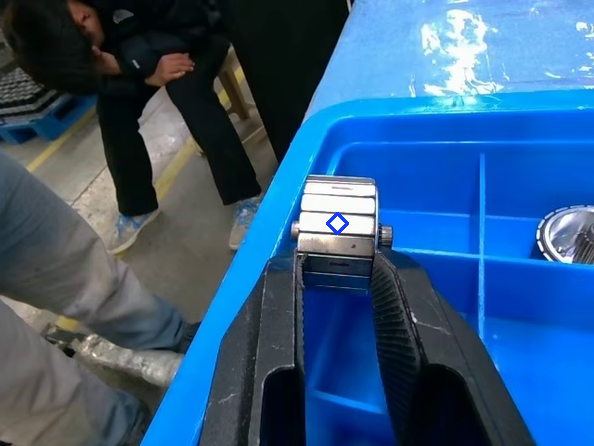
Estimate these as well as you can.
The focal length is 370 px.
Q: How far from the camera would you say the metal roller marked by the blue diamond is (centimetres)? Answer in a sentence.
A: Looking through the camera, the metal roller marked by the blue diamond is about 9.9cm away.
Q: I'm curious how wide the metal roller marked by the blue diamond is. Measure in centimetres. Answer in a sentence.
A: The metal roller marked by the blue diamond has a width of 2.8cm.
